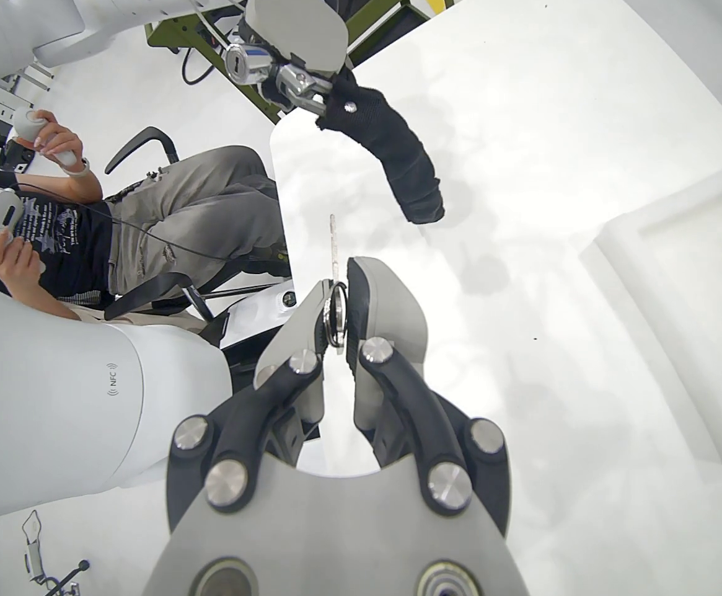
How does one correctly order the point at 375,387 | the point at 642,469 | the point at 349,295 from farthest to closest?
the point at 642,469 > the point at 349,295 > the point at 375,387

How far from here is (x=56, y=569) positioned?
167.5cm

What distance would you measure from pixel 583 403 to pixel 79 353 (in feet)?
1.826

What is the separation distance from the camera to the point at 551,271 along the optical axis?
35.2cm

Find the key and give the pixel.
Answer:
[333,244]

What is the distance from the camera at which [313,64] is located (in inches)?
5.91

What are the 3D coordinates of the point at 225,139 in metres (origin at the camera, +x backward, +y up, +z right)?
(-1.596, 0.901, -0.777)

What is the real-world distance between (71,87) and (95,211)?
4.137 meters

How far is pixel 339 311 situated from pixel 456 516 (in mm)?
73

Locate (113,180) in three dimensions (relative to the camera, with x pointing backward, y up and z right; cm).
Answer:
(-200.5, 85.7, -182.7)

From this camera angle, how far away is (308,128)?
1.797 ft

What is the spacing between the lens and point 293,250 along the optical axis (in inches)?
20.34

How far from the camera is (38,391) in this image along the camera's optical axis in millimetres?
259

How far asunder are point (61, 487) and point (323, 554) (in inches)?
16.78

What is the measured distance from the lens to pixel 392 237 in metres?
0.443

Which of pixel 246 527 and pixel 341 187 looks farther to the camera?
pixel 341 187

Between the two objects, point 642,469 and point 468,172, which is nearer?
point 642,469

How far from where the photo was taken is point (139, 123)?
2045 millimetres
